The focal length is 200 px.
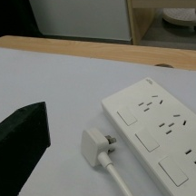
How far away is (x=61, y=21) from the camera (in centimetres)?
167.1

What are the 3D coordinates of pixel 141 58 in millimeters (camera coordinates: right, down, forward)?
(93, -85, 415)

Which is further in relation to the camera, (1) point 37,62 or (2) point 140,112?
(1) point 37,62

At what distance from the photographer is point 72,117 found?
12.07 inches

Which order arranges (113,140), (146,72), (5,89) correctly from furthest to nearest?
(5,89), (146,72), (113,140)

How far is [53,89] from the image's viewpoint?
0.369 metres

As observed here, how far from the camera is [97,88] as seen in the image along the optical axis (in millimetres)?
343

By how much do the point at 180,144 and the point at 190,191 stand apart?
4.8 cm

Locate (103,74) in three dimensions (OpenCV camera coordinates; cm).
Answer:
(1.2, -4.5, 36.9)

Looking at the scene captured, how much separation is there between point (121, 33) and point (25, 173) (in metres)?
1.549

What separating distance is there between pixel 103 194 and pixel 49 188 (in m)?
0.065

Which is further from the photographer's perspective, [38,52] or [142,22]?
[142,22]

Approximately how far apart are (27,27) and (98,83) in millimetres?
1223

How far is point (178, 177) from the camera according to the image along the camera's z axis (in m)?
0.181

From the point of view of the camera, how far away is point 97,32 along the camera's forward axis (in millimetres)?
1596

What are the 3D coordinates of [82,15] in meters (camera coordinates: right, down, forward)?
(-0.119, -0.641, 1.552)

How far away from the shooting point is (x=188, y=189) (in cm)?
17.1

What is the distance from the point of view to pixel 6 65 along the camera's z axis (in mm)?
471

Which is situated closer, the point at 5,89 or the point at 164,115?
the point at 164,115

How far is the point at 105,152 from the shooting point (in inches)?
8.73

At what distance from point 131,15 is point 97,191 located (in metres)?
1.398

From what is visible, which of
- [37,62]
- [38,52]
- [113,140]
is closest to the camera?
[113,140]

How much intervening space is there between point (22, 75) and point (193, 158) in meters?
0.362
